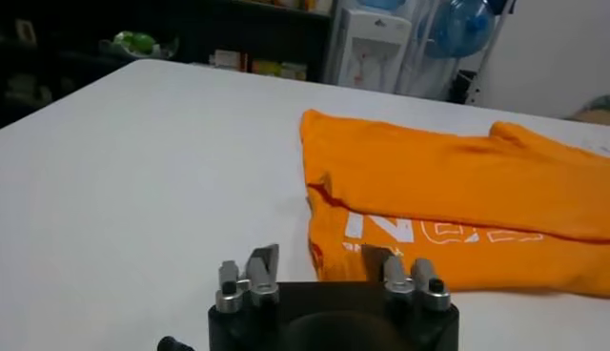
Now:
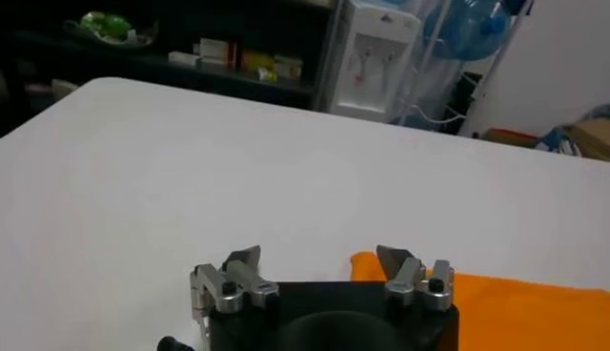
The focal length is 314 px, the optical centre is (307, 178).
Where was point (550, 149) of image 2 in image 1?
hidden
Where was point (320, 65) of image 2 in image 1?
[323, 69]
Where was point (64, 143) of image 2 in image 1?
[125, 91]
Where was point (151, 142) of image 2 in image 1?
[181, 93]
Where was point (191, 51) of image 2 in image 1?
[207, 61]
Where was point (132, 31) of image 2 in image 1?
[157, 46]
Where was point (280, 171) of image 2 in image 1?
[272, 110]
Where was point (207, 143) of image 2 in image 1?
[221, 95]
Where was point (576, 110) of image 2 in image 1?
[573, 102]
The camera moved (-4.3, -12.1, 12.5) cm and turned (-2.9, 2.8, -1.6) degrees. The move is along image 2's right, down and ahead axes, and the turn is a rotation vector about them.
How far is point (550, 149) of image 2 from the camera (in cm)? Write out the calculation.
Same point in image 1: hidden, so can't triangulate
Depth by eye ~ 183.0 cm
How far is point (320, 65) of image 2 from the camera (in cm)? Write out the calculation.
Same point in image 1: (323, 69)
Lens distortion: small
With the camera's turn undone = (323, 69) rotated by (2.9, -2.8, 1.6) degrees = (311, 51)
Parallax in y = 51 - 65 = -14 px
Pixels from centre = 51 - 178 = -127 px
Depth = (focal length * move down - pixels from centre * move ahead) / parallax = (314 * (-12.1) - (-127) * 12.5) / (-14) = (-3799.4 - (-1587.5)) / (-14) = -2211.9 / (-14) = 158.0 cm
